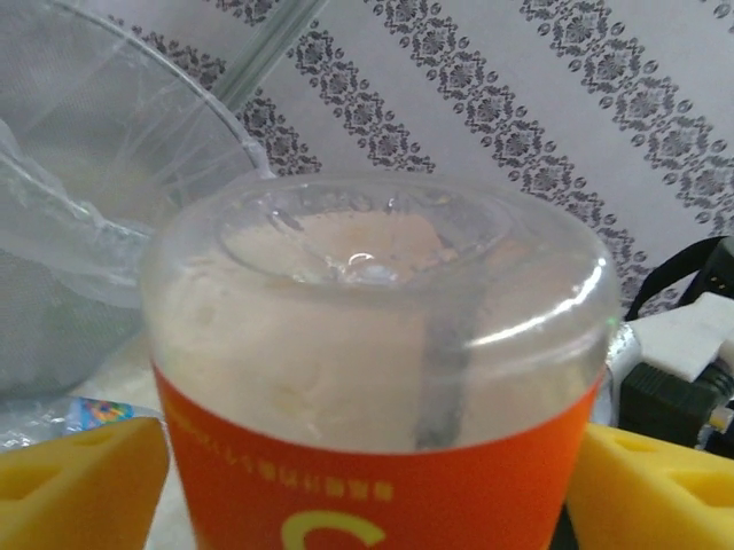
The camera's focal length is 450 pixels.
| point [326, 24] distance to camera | 0.655 m |
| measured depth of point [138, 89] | 0.436 m |
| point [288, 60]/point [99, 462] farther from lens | point [288, 60] |
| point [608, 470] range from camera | 0.081 m |
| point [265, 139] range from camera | 0.731 m |
